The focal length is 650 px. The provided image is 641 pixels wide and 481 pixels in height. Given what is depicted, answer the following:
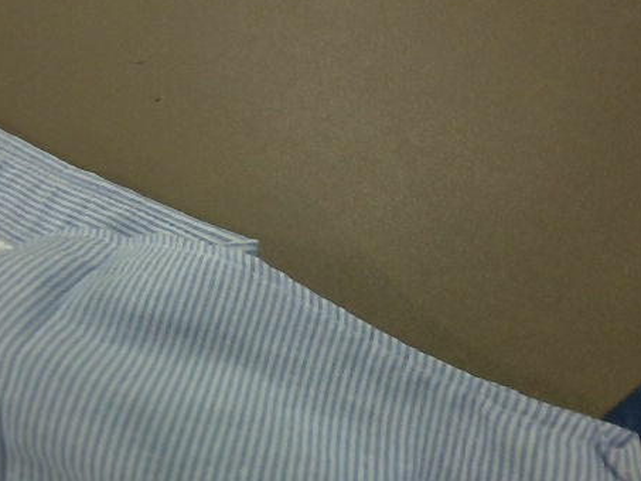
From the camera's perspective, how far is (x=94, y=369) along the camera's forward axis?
0.172 metres

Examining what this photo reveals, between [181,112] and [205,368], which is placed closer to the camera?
[205,368]

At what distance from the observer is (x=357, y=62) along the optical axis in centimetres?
23.5

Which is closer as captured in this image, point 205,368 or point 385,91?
point 205,368

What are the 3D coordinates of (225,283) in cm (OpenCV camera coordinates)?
(-2.8, 1.3, 19.1)

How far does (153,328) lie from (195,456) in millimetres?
39

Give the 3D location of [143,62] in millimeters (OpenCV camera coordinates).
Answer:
(-69, -69, 257)

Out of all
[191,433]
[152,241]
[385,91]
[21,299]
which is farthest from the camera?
[385,91]

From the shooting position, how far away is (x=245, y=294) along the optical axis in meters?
0.190

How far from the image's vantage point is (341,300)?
7.85 inches

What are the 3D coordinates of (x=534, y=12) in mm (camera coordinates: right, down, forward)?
(72, -77, 228)

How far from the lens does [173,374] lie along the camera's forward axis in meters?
0.175

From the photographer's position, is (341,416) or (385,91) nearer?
(341,416)

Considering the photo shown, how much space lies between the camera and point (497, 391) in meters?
0.177

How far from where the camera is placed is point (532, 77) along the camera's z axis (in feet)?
0.714

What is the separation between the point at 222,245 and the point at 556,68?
0.121 m

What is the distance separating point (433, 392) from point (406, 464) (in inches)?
0.86

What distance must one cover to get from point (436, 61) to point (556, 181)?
6.0 centimetres

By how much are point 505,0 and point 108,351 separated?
0.175m

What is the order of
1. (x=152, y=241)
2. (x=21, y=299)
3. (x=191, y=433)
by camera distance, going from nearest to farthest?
(x=191, y=433), (x=21, y=299), (x=152, y=241)

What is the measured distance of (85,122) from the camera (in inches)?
9.91

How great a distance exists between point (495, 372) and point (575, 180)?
64 mm

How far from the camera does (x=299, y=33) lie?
0.807 feet
